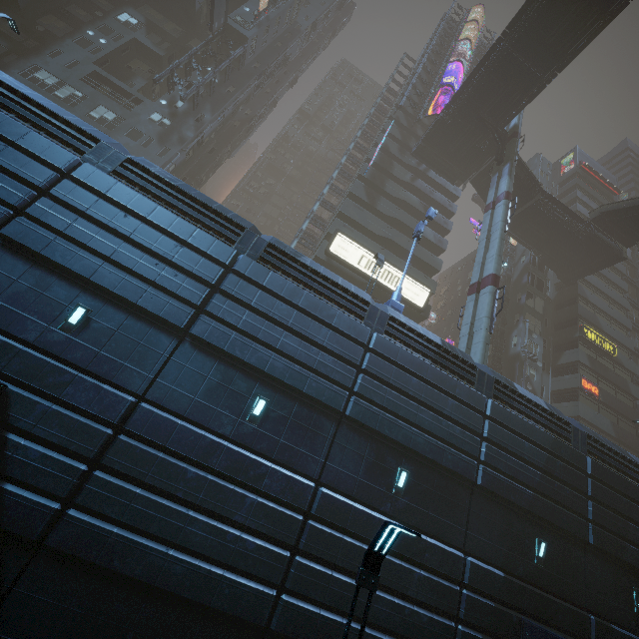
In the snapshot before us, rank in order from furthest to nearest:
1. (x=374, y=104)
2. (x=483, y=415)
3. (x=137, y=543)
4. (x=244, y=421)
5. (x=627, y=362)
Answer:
(x=374, y=104)
(x=627, y=362)
(x=483, y=415)
(x=244, y=421)
(x=137, y=543)

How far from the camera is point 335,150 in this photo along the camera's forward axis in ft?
237

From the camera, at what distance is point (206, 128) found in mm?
32375

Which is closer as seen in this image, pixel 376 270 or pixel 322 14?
pixel 376 270

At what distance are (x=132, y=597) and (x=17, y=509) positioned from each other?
3431 mm

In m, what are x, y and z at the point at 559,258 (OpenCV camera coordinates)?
(27.34, -6.99, 36.38)

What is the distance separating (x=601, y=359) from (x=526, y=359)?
11.1 m

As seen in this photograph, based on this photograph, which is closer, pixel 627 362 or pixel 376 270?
pixel 376 270

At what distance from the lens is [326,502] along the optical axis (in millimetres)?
9977

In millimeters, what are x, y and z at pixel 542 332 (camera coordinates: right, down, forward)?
(23987, 1449, 34344)

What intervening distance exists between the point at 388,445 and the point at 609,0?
33.9m

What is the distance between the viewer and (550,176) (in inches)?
1875

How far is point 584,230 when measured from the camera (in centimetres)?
3319

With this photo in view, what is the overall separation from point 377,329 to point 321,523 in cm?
728

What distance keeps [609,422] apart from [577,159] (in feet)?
134

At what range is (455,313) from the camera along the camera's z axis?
46.5 metres

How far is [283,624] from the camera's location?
8.52 meters

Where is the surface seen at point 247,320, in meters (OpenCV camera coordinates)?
(-2.50, 0.05, 11.05)

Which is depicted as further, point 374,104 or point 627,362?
point 374,104

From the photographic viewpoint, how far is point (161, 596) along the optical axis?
7996 mm

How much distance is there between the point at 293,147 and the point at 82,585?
76827mm

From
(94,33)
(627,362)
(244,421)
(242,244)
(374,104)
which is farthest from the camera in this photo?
(374,104)

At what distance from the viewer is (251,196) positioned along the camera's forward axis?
61844mm
